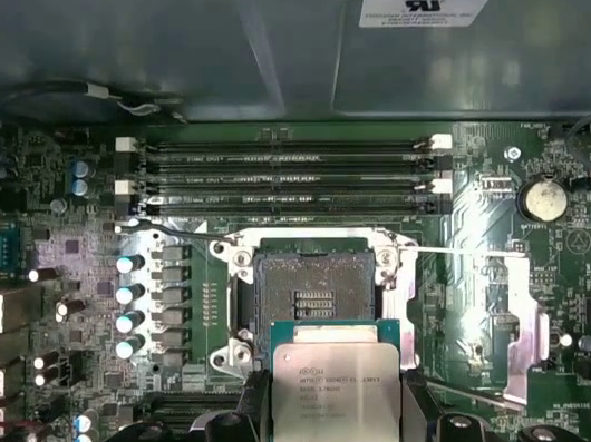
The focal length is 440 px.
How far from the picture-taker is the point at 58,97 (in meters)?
0.182

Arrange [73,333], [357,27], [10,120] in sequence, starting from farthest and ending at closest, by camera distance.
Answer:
[73,333] → [10,120] → [357,27]

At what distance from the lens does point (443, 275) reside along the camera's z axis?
0.217 m

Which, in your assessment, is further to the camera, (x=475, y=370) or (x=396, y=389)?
(x=475, y=370)

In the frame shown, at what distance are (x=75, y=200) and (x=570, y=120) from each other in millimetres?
251

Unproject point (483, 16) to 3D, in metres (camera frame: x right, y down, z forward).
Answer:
(0.048, -0.053, 0.110)

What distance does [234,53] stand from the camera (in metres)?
0.140

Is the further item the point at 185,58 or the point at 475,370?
the point at 475,370

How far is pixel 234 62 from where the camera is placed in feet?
0.485

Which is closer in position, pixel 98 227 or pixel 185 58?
pixel 185 58

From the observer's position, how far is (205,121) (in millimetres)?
223

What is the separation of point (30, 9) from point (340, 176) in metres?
0.147

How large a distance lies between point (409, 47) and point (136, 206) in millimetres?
145

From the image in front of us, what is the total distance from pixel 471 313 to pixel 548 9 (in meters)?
0.151

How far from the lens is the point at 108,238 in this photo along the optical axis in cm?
22.5

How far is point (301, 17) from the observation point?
0.112 m

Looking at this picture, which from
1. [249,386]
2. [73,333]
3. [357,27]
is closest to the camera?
[357,27]

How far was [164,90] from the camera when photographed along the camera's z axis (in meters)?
0.182

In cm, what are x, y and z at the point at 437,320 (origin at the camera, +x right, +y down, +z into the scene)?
(7.0, 4.9, 21.7)

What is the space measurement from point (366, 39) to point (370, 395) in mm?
113

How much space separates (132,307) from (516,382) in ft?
0.632

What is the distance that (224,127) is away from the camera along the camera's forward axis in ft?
0.728

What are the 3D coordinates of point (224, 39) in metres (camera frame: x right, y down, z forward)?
(-0.020, -0.053, 0.127)
